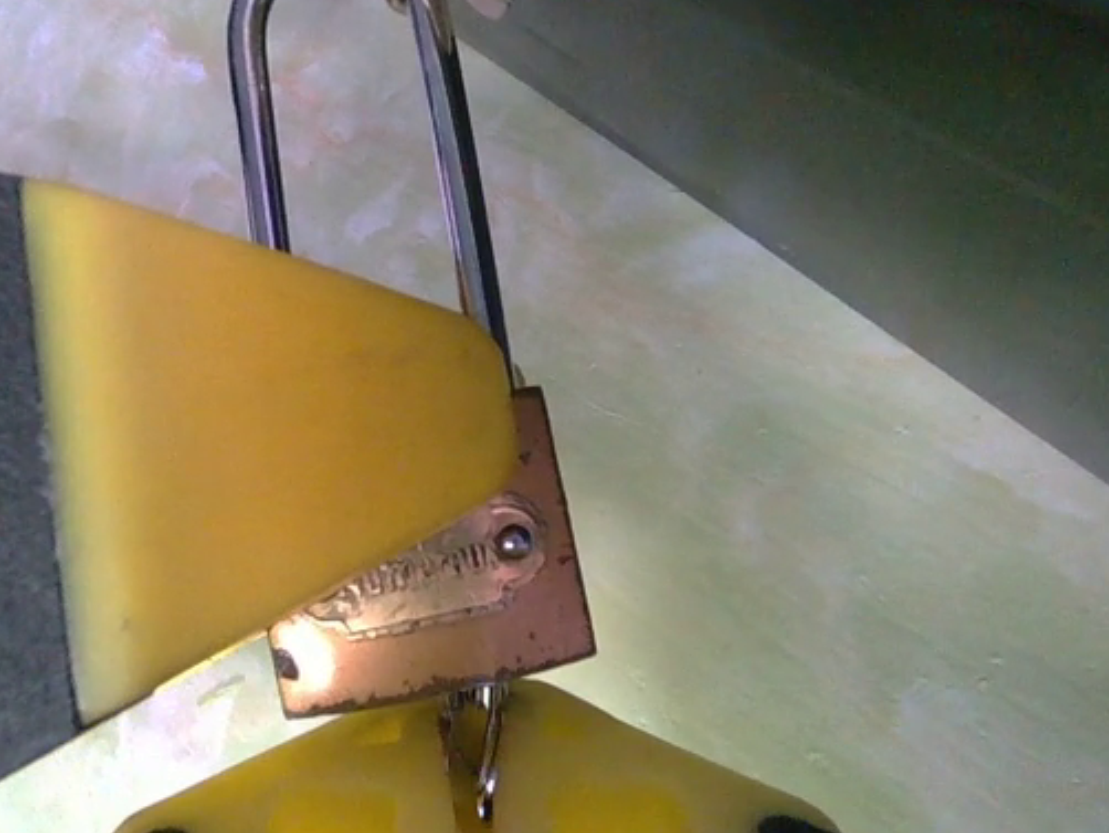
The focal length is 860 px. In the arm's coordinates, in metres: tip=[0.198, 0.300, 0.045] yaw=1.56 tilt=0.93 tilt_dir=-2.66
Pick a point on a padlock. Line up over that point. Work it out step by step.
Padlock: pixel (482, 606)
Going straight down, the gripper lands at: (473, 729)
Error right in the image ≈ 0.013 m
Error up in the image ≈ 0.010 m
Image right, in the arm's axes = (cos(yaw), sin(yaw)) = (cos(1.56), sin(1.56)) = (0.011, 1.000)
Image up, in the arm's axes = (-sin(yaw), cos(yaw)) = (-1.000, 0.011)
Move = error right · image right + error up · image up = 0.013 · (0.011, 1.000) + 0.010 · (-1.000, 0.011) = (-0.010, 0.013) m
Goal = tip + move = (0.198, 0.300) + (-0.010, 0.013) = (0.188, 0.313) m
Length of the move = √((-0.010)² + 0.013²) = 0.016 m
Already lined up (within 0.02 m)? 0.016 < 0.02, so yes
